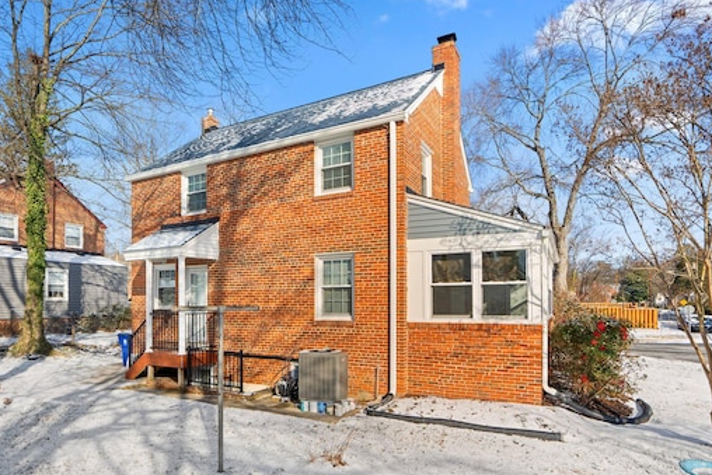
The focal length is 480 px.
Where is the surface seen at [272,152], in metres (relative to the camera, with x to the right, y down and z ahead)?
(-1.99, -2.03, 11.27)

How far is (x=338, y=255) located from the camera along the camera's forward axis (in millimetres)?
10223

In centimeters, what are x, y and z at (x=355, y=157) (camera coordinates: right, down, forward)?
(-3, -170, 1018)

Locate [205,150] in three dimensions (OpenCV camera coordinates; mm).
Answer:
(-4318, -2486, 13484)

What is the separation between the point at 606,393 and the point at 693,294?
2.64m

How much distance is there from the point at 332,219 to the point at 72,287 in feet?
65.9

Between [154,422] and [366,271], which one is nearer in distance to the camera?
[154,422]

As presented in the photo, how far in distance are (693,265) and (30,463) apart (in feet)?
34.4

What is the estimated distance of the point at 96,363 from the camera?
14013 millimetres

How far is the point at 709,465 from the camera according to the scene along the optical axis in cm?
455

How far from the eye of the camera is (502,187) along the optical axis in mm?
25711

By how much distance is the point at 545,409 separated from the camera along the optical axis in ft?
27.1

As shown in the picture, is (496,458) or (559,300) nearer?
(496,458)

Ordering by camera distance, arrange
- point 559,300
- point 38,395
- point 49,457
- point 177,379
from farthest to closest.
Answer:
point 559,300
point 177,379
point 38,395
point 49,457

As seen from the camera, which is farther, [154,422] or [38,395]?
[38,395]

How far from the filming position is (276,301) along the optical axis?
10.8 meters

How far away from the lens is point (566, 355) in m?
9.89

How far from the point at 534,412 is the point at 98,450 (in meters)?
6.68

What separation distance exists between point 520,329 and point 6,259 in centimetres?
2354

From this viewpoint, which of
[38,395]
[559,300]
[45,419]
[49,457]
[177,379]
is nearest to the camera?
[49,457]

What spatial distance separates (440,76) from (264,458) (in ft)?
32.0

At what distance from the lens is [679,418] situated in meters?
9.46

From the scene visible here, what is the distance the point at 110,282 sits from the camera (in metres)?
26.2
